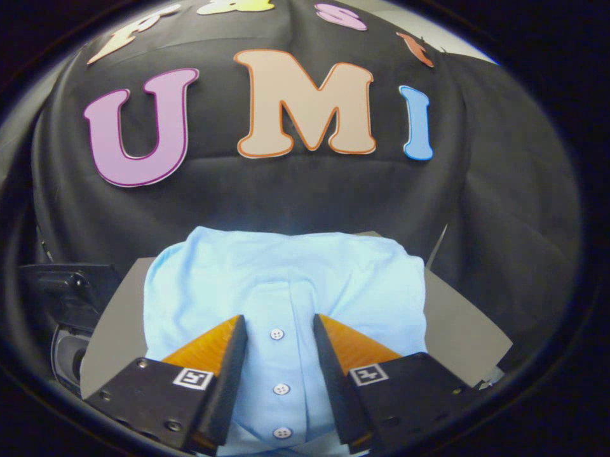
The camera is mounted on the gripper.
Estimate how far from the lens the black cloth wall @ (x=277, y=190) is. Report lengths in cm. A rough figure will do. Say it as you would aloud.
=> Forty-four centimetres.
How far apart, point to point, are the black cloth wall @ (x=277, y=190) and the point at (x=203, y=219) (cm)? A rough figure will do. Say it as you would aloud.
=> Eighteen centimetres.
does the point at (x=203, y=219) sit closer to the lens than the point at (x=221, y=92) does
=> No.
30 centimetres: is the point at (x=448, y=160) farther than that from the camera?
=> Yes.
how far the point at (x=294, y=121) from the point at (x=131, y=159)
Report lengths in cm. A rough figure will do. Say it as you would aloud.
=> Thirty-six centimetres.
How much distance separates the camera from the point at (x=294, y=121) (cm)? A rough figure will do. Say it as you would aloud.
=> Thirty-seven centimetres.
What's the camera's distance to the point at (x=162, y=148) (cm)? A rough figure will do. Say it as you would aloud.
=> Thirty-two centimetres.
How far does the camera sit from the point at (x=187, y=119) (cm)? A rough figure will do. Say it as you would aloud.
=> Thirty-one centimetres.
